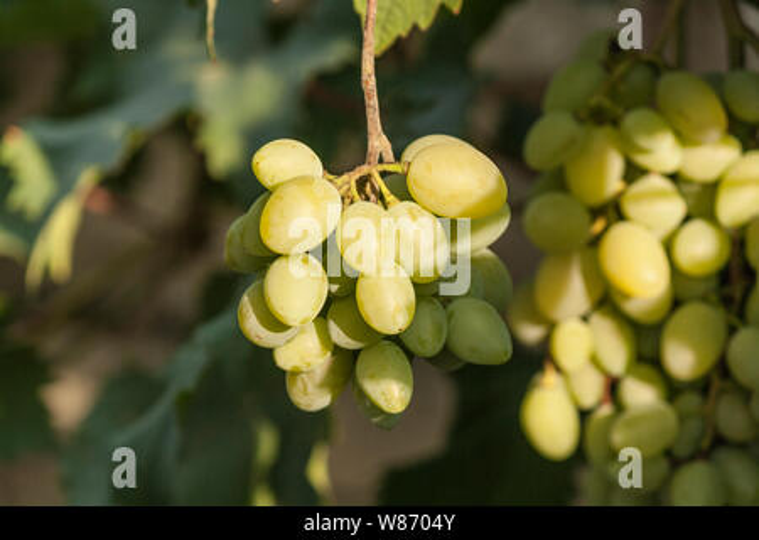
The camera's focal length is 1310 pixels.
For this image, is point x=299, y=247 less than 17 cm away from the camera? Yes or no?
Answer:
no
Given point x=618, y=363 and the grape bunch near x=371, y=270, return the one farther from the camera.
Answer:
Point x=618, y=363 is the farther one.
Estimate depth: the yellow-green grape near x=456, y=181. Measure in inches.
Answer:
It's about 13.0 in away.
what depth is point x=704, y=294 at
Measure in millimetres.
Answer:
The camera is 424 mm from point x=704, y=294.
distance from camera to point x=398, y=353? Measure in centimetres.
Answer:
Point x=398, y=353 sits about 34.3 cm away.
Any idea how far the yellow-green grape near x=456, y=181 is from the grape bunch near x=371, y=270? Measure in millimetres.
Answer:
Around 31 mm.
